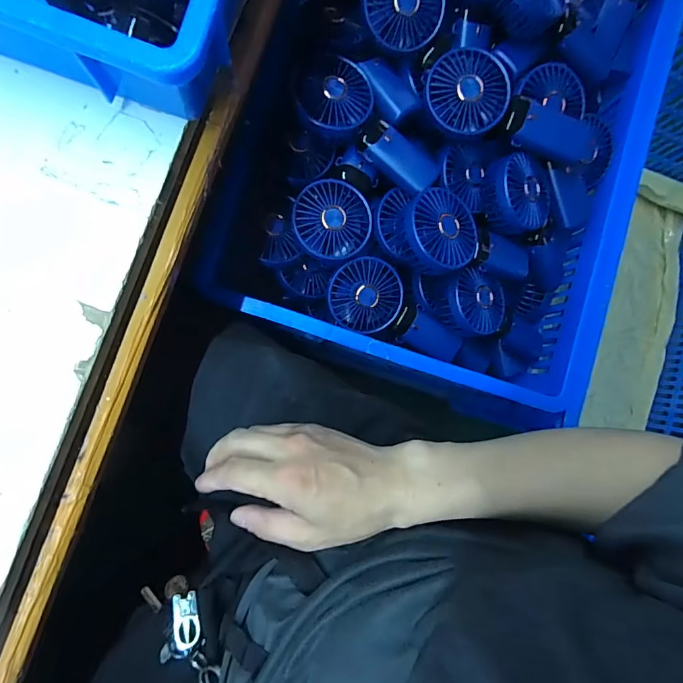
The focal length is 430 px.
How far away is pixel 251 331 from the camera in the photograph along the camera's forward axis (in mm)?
489

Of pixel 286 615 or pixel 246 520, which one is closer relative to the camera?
pixel 246 520

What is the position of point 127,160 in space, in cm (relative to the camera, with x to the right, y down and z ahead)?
(-14.6, -12.3, 29.4)

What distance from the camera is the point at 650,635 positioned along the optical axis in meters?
0.18

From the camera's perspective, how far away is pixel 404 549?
333 millimetres

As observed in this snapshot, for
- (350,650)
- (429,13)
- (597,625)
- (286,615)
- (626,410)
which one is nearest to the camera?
(597,625)

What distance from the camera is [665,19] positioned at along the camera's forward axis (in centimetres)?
57.2

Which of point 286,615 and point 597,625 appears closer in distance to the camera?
point 597,625

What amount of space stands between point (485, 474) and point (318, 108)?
1.278ft

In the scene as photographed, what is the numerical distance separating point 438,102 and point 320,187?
153 mm

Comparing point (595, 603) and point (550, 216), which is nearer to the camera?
point (595, 603)

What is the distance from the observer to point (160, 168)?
296mm

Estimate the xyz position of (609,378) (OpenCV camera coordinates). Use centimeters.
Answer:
(60.1, 8.4, 97.4)

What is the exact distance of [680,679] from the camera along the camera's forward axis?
0.16 metres

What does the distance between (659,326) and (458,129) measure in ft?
2.70

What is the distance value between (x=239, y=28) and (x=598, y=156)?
1.627ft

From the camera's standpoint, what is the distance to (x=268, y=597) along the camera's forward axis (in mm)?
371

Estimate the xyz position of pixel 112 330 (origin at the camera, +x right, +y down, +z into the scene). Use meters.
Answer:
(-0.156, -0.008, 0.294)

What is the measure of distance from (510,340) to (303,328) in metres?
0.30

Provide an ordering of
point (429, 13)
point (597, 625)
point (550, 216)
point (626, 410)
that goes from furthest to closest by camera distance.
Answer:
point (626, 410)
point (550, 216)
point (429, 13)
point (597, 625)

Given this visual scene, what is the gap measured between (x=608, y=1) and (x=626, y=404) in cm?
77.2

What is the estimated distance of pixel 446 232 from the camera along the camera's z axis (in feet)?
1.46

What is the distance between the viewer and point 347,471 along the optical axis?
0.29 meters
